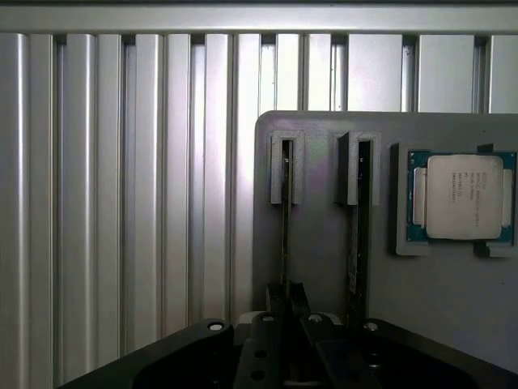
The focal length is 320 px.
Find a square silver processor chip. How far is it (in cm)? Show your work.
Location: (464, 197)
Endpoints: (463, 240), (465, 154)
Apparent size = √((465 − 463)² + (240 − 154)²) = 86 px
True size ≈ 4.3 cm
Depth = focal length × true size / apparent size = 320 × 4.3 / 86 = 16.0 cm
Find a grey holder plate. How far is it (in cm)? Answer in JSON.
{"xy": [320, 243], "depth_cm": 17.4}
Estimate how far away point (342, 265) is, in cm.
17.3
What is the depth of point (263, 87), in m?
0.18
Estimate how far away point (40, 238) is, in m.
0.18
